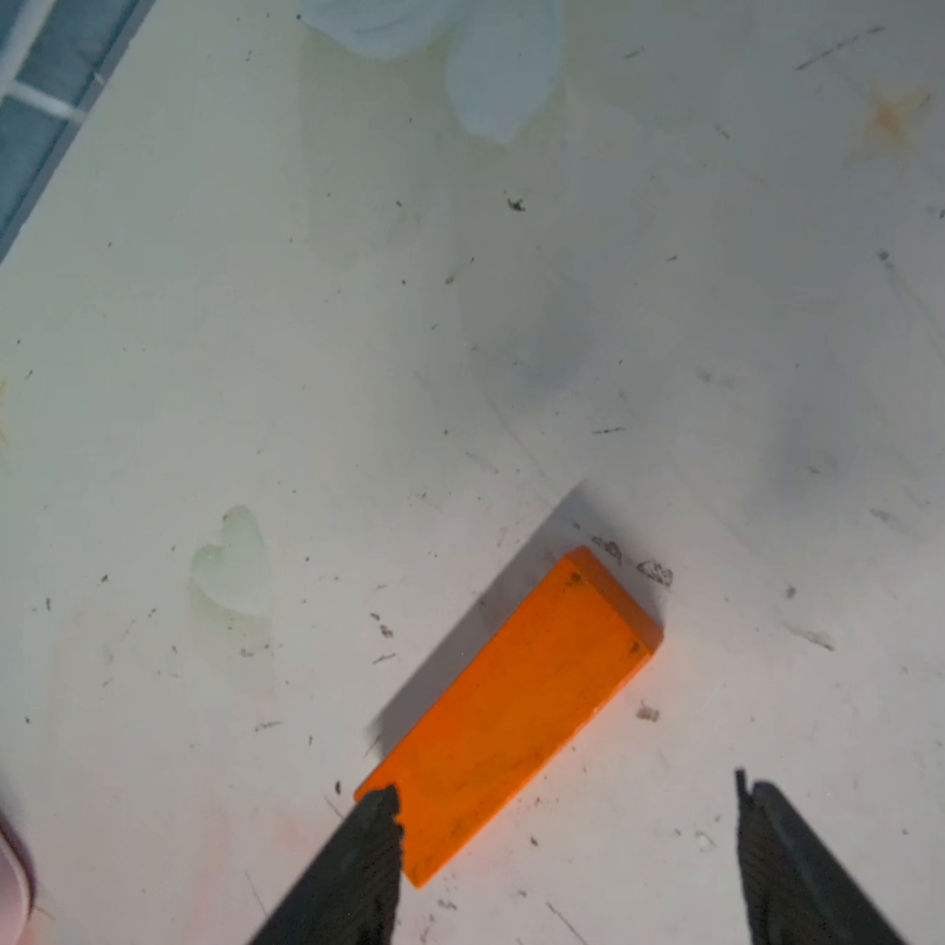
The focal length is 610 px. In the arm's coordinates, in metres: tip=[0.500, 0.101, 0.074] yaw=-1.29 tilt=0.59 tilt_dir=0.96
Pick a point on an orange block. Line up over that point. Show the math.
Orange block: at (579, 636)
Spot straight below the gripper: (649, 688)
Offset right in the picture ≈ -0.013 m
Offset up in the picture ≈ 0.014 m
Picture right, in the arm's axes = (cos(yaw), sin(yaw)) = (cos(-1.29), sin(-1.29)) = (0.277, -0.961)
Picture up, in the arm's axes = (-sin(yaw), cos(yaw)) = (0.961, 0.277)
Move = offset right * picture right + offset up * picture up = -0.013 * (0.277, -0.961) + 0.014 * (0.961, 0.277) = (0.010, 0.016) m
Target = tip + move = (0.500, 0.101) + (0.010, 0.016) = (0.510, 0.117) m
Length of the move = sqrt(0.010^2 + 0.016^2) = 0.019 m
Lined up before moving (within 0.02 m)? 0.019 < 0.02, so yes
